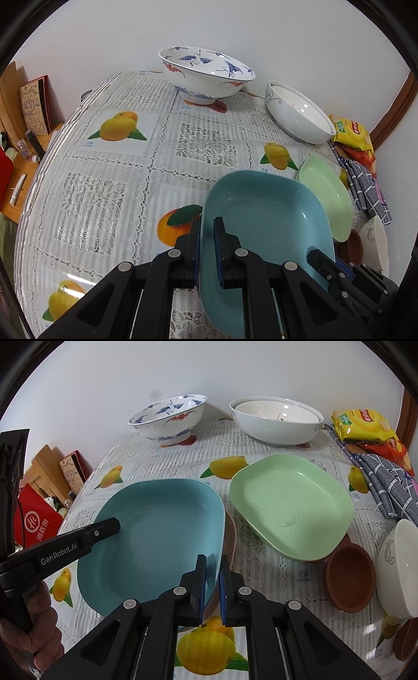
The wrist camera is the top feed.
| farther target (the fruit-print tablecloth seen at (104, 167), the green plate seen at (326, 193)) | the green plate |
| farther item, point (191, 316) vs point (208, 153) | point (208, 153) |
| the blue plate seen at (264, 224) depth from viewpoint | 5.8 inches |
| distance camera to point (230, 190) | 5.9 inches |
| point (158, 168) depth (from camera) | 7.1 inches |
